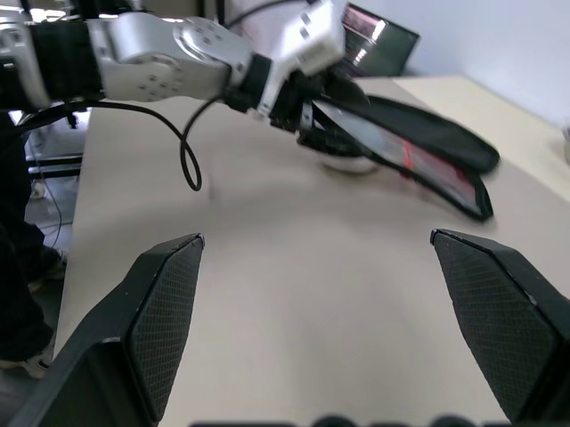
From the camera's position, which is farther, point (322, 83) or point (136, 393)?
point (322, 83)

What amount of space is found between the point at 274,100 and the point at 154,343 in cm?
28.2

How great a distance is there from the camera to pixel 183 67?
11.07 inches

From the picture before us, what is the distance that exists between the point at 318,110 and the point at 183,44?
134 mm

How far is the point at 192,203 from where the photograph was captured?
382 millimetres

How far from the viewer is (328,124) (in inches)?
13.59

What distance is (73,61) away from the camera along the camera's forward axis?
0.259 m

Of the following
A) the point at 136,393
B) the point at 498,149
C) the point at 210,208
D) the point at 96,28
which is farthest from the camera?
the point at 498,149

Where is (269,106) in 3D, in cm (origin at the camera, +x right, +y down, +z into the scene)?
(-0.6, -9.6, 31.8)

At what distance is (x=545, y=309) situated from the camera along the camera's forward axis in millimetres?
62

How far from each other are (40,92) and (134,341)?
27.3 centimetres

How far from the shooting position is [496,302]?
7.4 cm

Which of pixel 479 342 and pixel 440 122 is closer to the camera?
pixel 479 342

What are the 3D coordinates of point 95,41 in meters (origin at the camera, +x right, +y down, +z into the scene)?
(-0.134, -0.127, 0.260)

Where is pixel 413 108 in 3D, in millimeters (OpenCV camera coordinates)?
(245, -185, 620)

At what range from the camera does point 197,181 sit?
0.408 m

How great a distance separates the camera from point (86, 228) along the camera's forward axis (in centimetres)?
34.7

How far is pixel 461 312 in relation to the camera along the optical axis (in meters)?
0.089

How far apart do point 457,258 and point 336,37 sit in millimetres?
227

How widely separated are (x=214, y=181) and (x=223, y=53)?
0.154 m

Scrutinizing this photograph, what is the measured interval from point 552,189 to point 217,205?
1.547 ft

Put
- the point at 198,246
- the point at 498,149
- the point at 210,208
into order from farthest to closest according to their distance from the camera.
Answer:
the point at 498,149 > the point at 210,208 > the point at 198,246

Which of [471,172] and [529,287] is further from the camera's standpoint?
[471,172]
